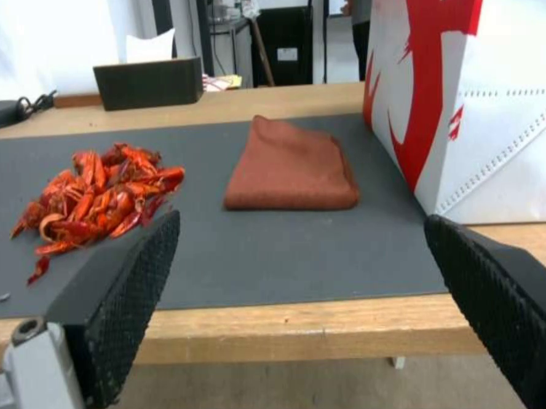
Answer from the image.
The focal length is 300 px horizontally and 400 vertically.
Pick the farther one: the point at 336,27 or the point at 225,13.
(A) the point at 336,27 (B) the point at 225,13
(A) the point at 336,27
How far are the point at 508,110 and the point at 107,281 from each other?
(A) 15 cm (B) 62 cm (C) 126 cm (D) 31 cm
(D) 31 cm
Pick the nearer of the point at 508,110 and the point at 171,150.
(A) the point at 508,110 (B) the point at 171,150
(A) the point at 508,110
how far apart the point at 175,382 and the point at 336,27
(A) 242 cm (B) 351 cm
(A) 242 cm
How far do you reckon the point at 171,150 is from the point at 26,156?
(A) 26 cm (B) 12 cm
(A) 26 cm
